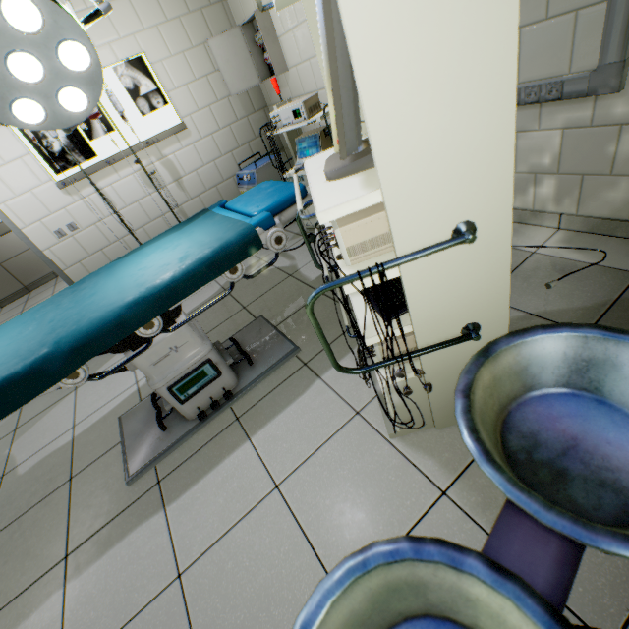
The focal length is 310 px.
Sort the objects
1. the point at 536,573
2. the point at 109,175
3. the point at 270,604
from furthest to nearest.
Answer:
the point at 109,175
the point at 270,604
the point at 536,573

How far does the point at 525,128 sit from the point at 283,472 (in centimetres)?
234

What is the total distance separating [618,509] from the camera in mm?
495

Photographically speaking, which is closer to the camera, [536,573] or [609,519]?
[536,573]

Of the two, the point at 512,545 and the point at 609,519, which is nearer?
the point at 512,545

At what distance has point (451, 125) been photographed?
0.61 m

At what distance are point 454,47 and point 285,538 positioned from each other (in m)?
1.57

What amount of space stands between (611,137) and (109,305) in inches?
99.6

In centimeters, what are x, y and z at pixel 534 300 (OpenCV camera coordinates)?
(118, -8, 169)

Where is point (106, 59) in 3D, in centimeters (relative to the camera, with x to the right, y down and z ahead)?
(-196, -241, 297)

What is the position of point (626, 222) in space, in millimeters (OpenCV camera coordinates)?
(1721, -507, 1734)

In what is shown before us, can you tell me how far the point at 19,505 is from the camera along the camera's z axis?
1898 millimetres

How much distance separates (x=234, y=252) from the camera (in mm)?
1436

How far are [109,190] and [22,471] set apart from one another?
106 inches

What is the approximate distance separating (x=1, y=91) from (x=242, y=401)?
6.14 feet

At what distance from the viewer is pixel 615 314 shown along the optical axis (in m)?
1.47

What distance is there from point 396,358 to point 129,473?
1.67 meters

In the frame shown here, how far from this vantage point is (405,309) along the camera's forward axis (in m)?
0.98

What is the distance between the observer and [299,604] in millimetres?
1085

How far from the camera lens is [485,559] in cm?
41

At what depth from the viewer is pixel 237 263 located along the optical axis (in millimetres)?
1466

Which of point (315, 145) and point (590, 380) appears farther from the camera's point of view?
point (315, 145)

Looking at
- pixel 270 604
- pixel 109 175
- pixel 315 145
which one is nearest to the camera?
pixel 270 604
